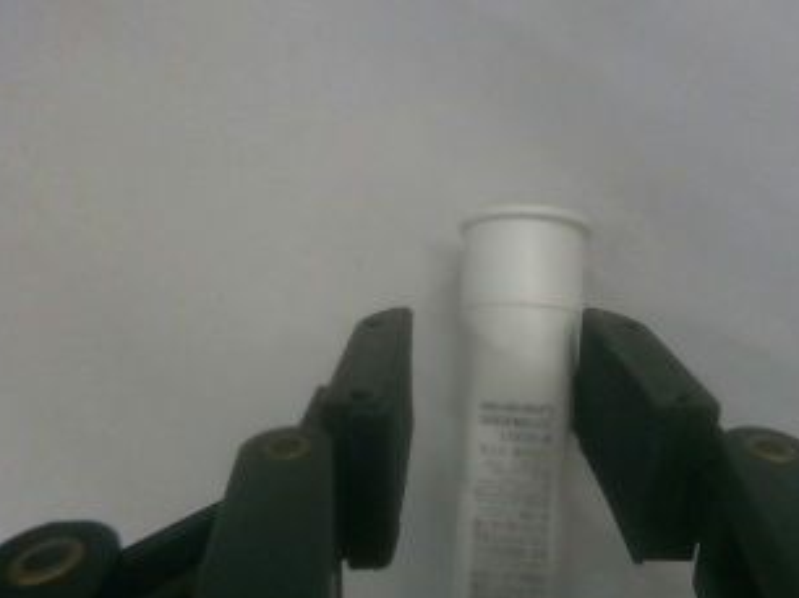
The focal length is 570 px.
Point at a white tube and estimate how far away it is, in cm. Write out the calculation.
Position in the image: (526, 241)
Edge pixels: (463, 415), (568, 418)
Size in the image = sqrt((568 - 463)^2 + (418 - 415)^2) = 105 px
True size ≈ 1.9 cm
Distance from the camera = focal length * true size / size in the image = 570 * 1.9 / 105 = 10.3 cm
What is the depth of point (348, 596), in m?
0.12
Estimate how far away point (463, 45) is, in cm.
14.1
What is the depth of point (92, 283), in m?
0.14
